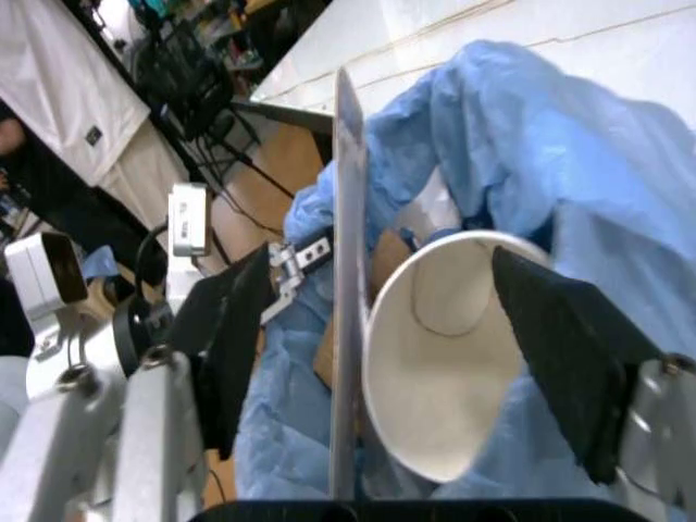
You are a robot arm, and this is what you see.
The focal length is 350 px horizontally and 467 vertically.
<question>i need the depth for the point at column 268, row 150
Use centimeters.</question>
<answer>Roughly 272.1 centimeters from the viewpoint.</answer>
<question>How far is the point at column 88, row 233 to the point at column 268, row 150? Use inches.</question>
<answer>Estimated: 49.2 inches.</answer>
